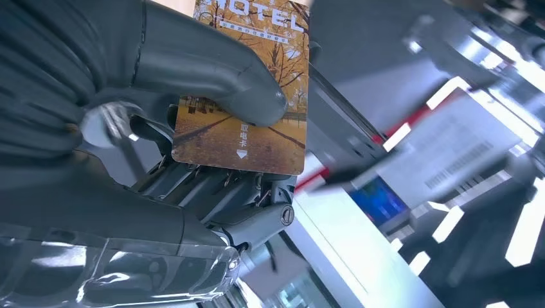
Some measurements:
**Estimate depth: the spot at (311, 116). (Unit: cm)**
142.9 cm

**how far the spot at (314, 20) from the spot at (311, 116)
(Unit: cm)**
91.5 cm

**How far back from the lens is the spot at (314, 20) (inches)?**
76.2 in

